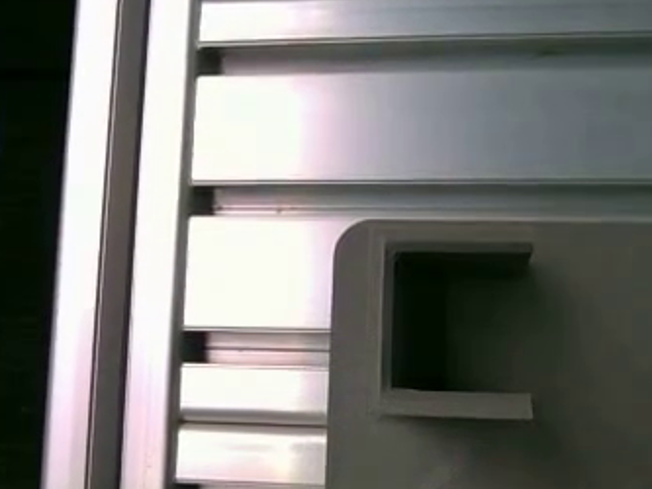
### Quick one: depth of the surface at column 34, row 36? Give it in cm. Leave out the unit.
119.1

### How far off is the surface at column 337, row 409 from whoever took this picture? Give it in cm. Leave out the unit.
18.9

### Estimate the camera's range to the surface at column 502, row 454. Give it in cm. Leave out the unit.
18.4

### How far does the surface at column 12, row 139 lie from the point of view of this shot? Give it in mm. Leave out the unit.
1160

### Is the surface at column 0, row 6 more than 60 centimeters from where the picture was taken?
yes

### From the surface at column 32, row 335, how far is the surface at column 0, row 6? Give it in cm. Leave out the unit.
49.3

